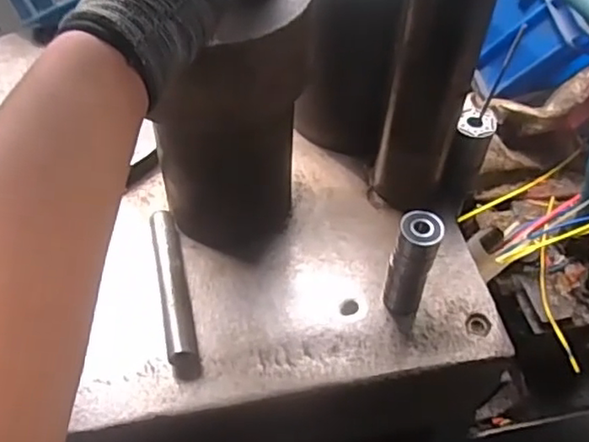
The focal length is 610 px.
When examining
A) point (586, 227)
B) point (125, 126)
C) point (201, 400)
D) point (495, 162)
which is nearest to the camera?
point (125, 126)

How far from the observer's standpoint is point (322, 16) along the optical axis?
557 millimetres

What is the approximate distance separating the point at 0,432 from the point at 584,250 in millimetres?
593

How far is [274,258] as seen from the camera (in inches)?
20.98

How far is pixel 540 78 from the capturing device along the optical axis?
746 millimetres

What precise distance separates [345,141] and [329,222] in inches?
3.70

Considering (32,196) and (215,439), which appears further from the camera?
(215,439)

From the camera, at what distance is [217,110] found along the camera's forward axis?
15.63 inches

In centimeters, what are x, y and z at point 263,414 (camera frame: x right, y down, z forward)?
(-4.3, 26.4, 83.8)

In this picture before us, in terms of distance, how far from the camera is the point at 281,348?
47.8 centimetres

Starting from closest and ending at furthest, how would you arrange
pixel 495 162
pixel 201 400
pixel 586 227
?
1. pixel 201 400
2. pixel 586 227
3. pixel 495 162

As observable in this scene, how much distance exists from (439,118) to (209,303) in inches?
9.47

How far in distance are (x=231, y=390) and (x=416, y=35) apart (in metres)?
0.295

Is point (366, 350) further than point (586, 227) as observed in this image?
No

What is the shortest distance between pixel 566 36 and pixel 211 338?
51.9cm

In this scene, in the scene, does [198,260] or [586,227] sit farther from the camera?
[586,227]

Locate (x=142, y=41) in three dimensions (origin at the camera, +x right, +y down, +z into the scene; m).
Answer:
(-0.072, -0.086, 0.293)

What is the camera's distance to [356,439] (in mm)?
829

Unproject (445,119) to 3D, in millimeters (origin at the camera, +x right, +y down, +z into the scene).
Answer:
(123, -83, 504)

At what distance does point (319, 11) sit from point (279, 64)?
0.186 m

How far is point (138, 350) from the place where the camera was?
0.480 metres

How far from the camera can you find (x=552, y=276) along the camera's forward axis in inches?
24.74

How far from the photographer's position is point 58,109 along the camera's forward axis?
0.825 ft
